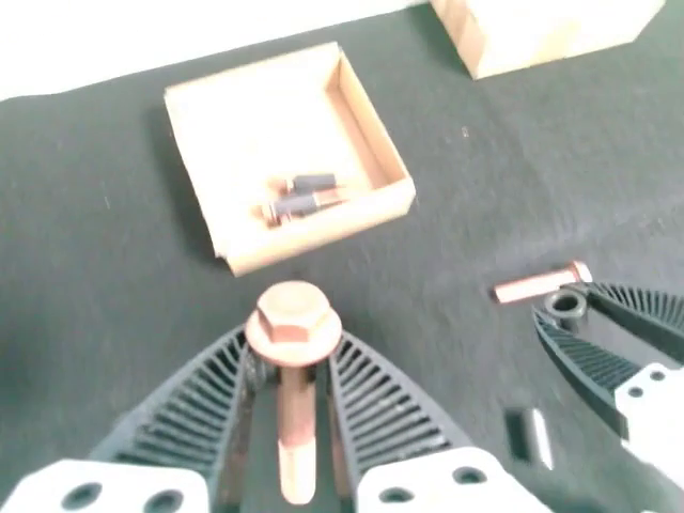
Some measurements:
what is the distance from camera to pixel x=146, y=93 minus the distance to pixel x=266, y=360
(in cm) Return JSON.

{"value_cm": 31.4}

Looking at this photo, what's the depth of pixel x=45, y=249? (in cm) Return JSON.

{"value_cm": 36.9}

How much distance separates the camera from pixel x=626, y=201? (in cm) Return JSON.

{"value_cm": 40.8}

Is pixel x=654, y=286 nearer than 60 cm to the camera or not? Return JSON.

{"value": true}

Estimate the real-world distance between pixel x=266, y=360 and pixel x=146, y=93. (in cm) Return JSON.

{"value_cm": 38.2}

